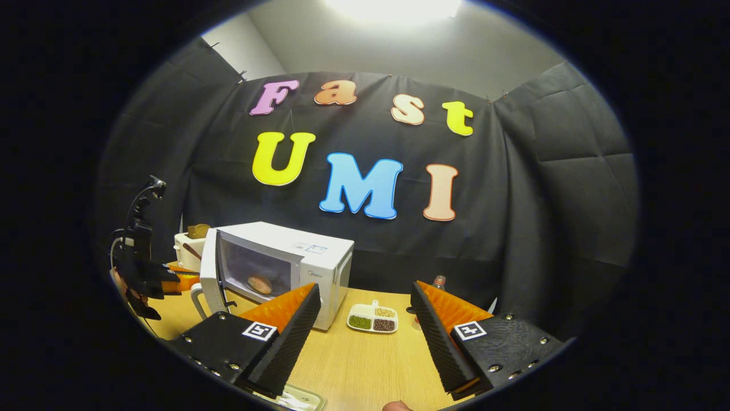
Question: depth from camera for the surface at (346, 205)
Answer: approximately 84.3cm

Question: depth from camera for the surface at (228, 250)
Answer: approximately 46.8cm

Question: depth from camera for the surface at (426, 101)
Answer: approximately 85.0cm

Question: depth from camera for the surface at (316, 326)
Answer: approximately 37.7cm

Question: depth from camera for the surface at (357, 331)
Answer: approximately 40.8cm

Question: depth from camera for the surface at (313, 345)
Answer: approximately 31.6cm

